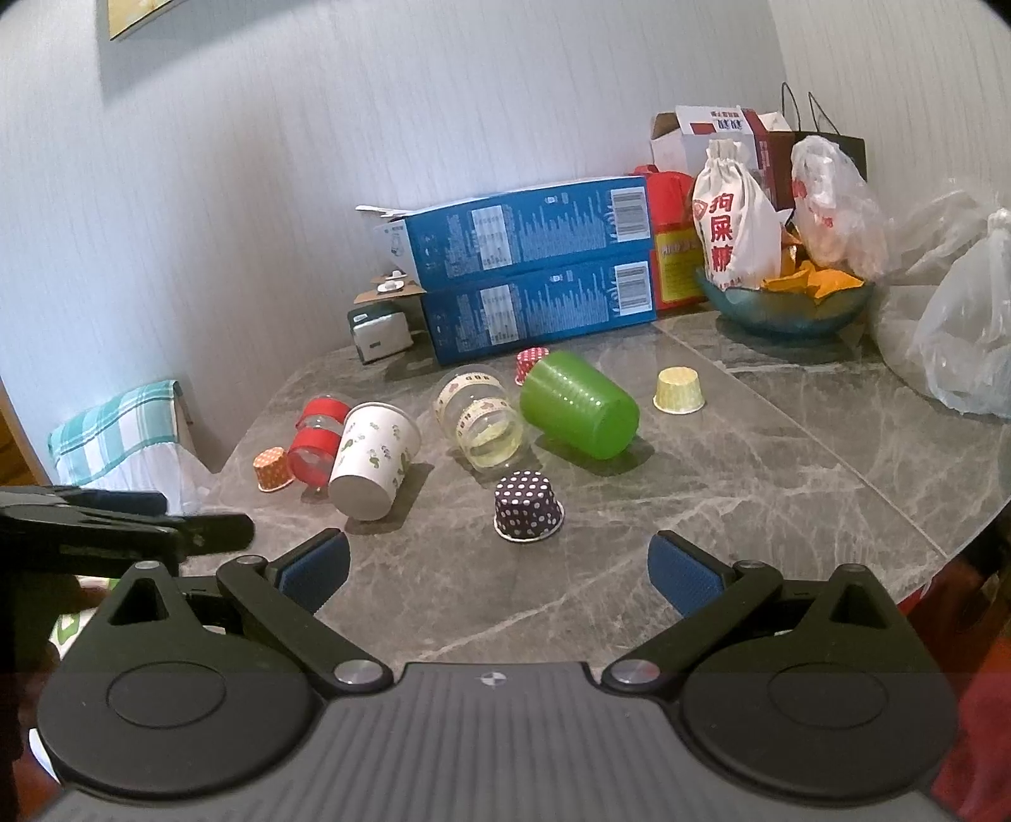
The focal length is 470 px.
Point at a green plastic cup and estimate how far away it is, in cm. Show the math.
Location: (567, 398)
Edge pixels: (529, 373), (631, 440)
Size in pixels = sqrt((631 - 529)^2 + (440 - 373)^2) = 122 px
True size: about 9.9 cm
Distance from the camera = focal length * true size / size in pixels = 470 * 9.9 / 122 = 38.1 cm
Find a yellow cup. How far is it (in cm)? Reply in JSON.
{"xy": [679, 392], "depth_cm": 40.1}
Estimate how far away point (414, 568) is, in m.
0.310
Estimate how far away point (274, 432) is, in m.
0.565
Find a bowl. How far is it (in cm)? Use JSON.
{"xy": [774, 315], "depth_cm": 44.8}
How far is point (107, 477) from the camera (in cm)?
73.6
